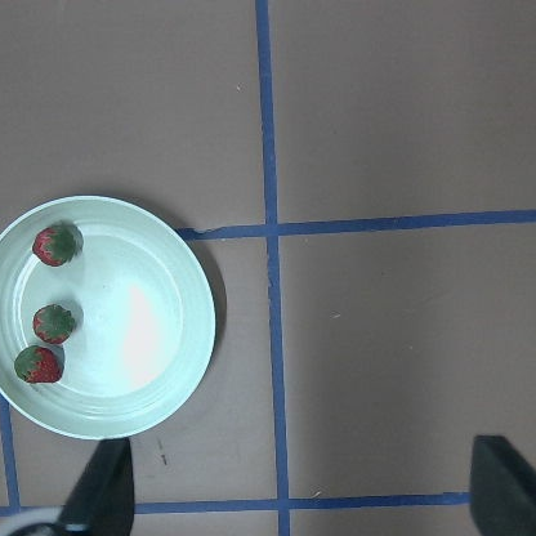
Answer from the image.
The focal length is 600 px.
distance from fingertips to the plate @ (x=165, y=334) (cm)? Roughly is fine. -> approximately 35 cm
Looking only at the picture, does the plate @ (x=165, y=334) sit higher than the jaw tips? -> yes
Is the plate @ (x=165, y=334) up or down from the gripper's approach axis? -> down
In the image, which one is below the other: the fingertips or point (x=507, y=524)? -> point (x=507, y=524)
